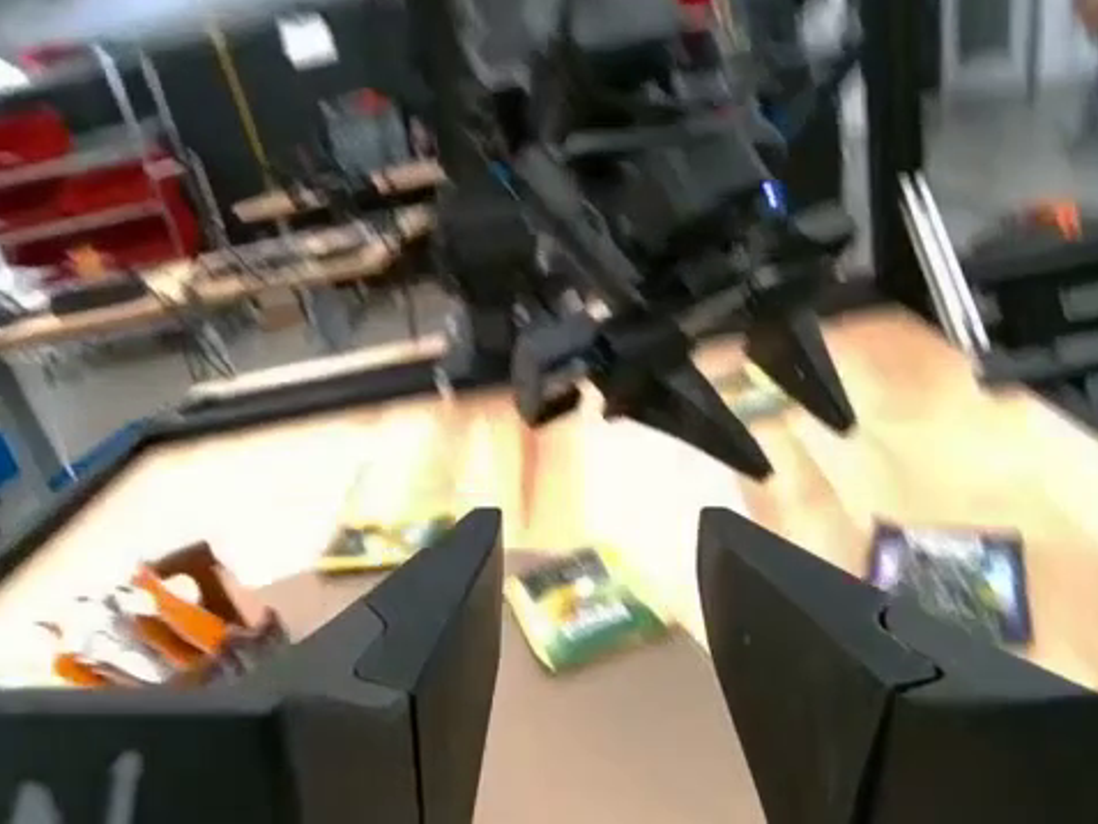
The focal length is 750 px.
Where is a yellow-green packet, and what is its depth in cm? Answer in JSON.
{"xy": [583, 615], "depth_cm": 35.9}
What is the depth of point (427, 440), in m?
0.610
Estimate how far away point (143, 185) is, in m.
3.989
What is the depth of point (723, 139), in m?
0.301
